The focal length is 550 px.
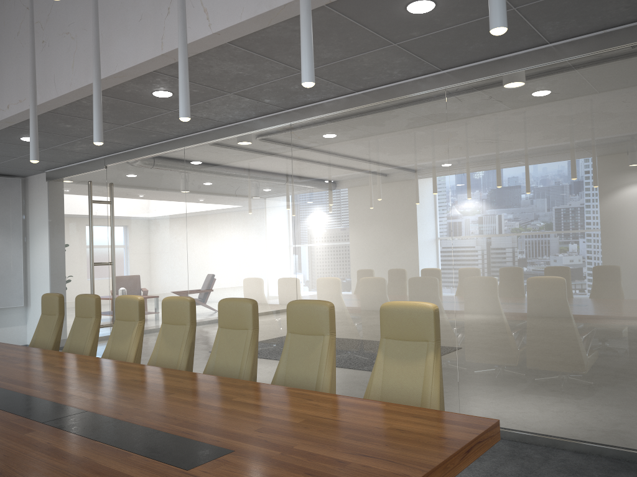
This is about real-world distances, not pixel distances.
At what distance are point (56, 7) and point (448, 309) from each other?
5.07m

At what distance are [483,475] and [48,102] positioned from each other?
558cm

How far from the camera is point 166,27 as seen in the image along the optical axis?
182 inches

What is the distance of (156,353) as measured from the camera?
5197 mm

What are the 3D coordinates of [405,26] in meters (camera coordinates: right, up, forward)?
(0.68, 1.65, 4.29)

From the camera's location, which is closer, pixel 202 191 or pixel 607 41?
pixel 607 41

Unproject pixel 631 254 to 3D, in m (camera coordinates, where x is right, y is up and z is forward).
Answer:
(2.51, -0.13, 4.42)

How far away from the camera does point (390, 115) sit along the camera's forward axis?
579 centimetres

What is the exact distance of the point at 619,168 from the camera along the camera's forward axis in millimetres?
4479

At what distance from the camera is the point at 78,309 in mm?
6208

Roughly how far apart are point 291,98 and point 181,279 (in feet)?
10.6

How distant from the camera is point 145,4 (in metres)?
4.80

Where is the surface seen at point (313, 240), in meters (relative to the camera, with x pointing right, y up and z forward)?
(-0.06, -0.02, 6.42)

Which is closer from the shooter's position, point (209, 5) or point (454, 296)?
point (209, 5)

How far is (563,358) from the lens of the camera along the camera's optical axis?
4736 millimetres

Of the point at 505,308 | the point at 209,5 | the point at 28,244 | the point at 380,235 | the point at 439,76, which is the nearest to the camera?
the point at 209,5

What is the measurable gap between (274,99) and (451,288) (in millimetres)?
2817

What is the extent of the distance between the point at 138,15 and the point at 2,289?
757 cm

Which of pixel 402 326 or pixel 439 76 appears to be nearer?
pixel 402 326

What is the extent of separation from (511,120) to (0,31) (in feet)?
19.4

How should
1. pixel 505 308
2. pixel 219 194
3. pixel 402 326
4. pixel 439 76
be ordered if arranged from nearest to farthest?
1. pixel 402 326
2. pixel 505 308
3. pixel 439 76
4. pixel 219 194

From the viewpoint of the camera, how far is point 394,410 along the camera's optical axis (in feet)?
9.74

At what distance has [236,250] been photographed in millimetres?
7207
